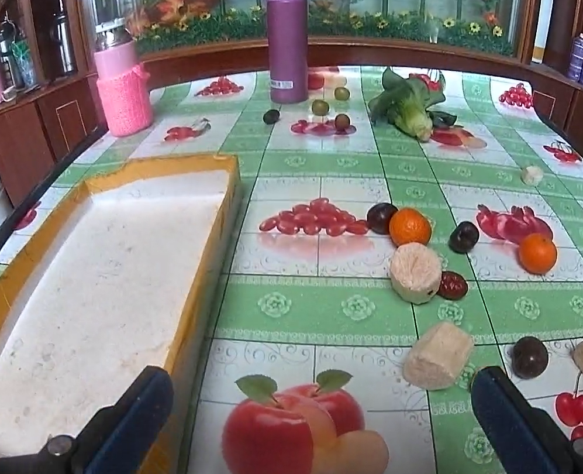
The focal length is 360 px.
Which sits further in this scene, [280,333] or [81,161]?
[81,161]

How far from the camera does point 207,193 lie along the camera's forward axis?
0.348 metres

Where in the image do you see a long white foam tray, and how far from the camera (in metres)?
(104, 282), 0.268 metres

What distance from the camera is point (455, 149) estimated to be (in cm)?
42.4

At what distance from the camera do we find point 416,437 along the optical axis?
165 mm

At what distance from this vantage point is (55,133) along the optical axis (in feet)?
4.077

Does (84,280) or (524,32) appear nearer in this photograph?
(84,280)

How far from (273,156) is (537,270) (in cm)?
30.2

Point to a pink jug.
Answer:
[122, 86]

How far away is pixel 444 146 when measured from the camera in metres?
0.429

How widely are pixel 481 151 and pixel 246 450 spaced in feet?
1.451

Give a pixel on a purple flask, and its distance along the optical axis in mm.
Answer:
[287,36], 485 mm

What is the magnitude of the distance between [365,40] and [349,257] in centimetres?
116.7

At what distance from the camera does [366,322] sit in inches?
9.01

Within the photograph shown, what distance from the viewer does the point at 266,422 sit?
0.586 ft

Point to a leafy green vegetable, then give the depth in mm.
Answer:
[408, 107], 436 mm

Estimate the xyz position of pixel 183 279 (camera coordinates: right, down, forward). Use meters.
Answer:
(-0.083, 0.031, 0.265)

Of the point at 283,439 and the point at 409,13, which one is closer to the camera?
the point at 283,439

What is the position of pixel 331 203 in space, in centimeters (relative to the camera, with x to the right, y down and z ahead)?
(3.7, -3.1, 33.0)

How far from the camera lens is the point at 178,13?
3.681 feet

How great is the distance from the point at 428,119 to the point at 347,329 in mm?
331
